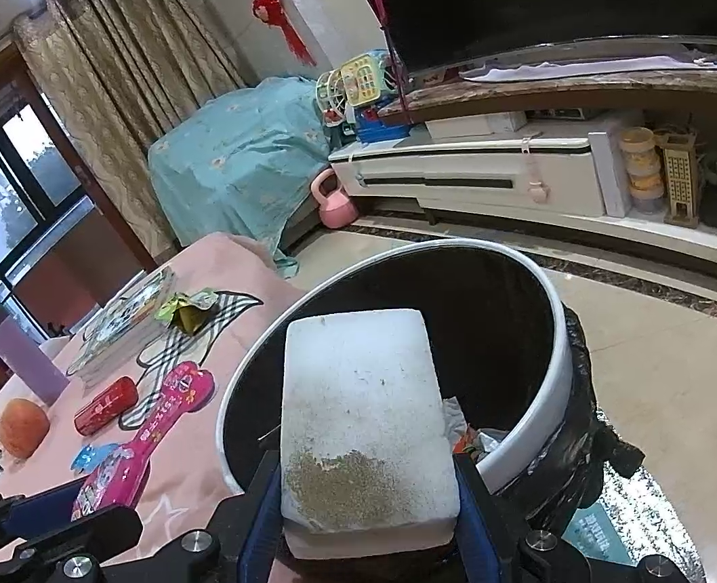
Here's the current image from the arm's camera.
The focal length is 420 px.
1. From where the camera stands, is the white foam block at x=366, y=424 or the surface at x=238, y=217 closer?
white foam block at x=366, y=424
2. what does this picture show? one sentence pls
A gripper holds a stained white block above a black-lined bin in a living room.
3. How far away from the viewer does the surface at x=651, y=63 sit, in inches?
24.7
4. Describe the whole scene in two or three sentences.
A gripper is holding a dirty white block over a bin lined with a black bag. To the left is a surface with a pink cover, holding a pink toy guitar, a red can and a green packet. Behind are a low white TV cabinet, something draped in a blue floral cloth, and patterned curtains by a window.
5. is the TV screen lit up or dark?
Dark
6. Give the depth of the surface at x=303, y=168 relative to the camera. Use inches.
68.2
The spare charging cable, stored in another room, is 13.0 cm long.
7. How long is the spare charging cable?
The spare charging cable is 13.0 cm long.
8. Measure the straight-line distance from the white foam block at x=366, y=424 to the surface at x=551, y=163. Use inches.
38.2
